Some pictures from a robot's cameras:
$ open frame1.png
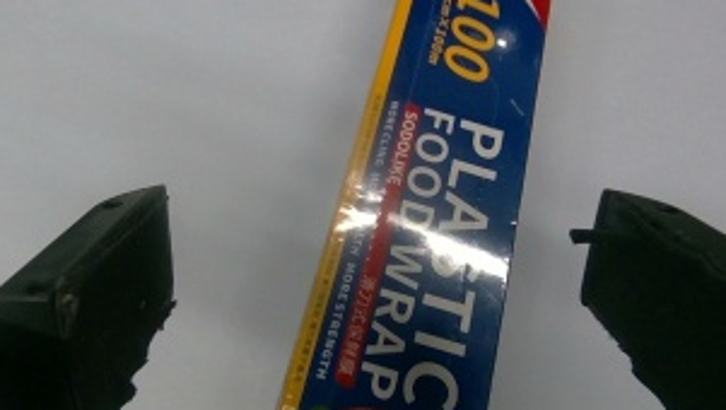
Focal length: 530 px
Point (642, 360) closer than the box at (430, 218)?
yes
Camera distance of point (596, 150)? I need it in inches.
9.0
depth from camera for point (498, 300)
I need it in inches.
5.7
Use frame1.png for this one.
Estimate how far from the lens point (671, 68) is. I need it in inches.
9.7
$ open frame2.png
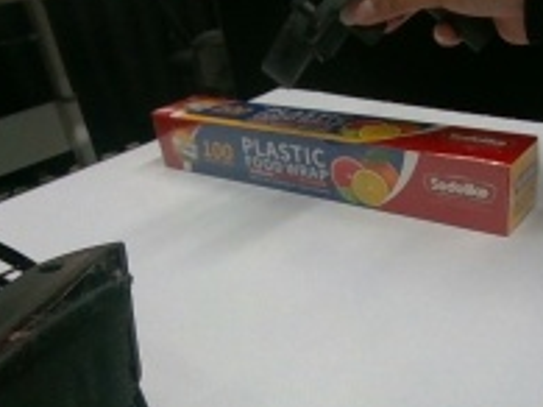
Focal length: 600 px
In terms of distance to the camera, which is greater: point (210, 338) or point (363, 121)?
point (363, 121)
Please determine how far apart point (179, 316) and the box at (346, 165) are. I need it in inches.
6.5
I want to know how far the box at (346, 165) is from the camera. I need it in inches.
17.4
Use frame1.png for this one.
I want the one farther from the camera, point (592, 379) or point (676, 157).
point (676, 157)
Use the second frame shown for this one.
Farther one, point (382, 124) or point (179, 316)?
point (382, 124)
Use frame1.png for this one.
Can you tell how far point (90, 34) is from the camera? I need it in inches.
8.7
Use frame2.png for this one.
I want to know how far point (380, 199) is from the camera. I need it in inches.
17.1
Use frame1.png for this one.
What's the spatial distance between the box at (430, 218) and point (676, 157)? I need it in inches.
5.5
